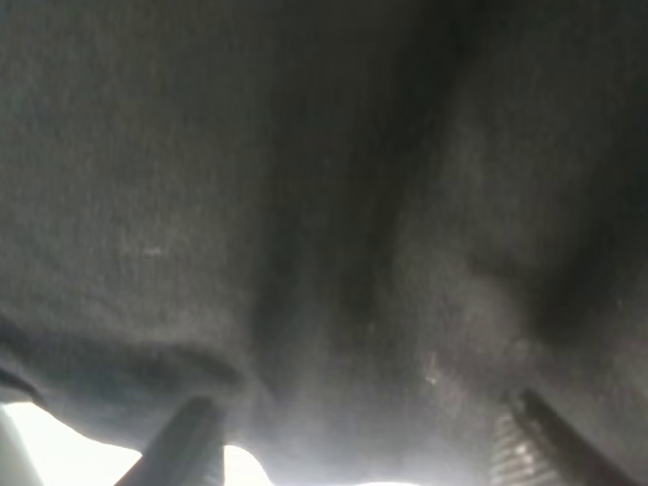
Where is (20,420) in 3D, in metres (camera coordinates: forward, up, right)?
(0.152, -0.035, -0.061)

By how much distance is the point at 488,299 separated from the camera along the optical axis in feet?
0.422

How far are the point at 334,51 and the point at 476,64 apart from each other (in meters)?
0.022

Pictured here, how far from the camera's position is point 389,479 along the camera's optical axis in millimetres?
150

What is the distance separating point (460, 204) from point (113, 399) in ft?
0.250

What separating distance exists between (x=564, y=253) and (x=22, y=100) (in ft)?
0.300

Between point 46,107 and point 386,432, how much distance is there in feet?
0.275

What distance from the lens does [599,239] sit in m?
0.124

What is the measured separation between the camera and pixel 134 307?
13.5cm

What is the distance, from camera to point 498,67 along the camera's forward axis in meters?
0.114

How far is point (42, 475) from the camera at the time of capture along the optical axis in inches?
6.12

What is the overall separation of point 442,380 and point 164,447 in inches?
2.23

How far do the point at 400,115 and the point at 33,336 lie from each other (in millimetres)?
80

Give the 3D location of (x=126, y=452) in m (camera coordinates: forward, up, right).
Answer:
(0.151, -0.042, -0.040)

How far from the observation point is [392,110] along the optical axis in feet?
0.386

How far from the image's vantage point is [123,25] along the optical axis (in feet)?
0.375

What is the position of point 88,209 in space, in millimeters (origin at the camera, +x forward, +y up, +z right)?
(128, 6, -40)

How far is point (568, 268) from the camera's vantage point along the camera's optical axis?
4.96 inches
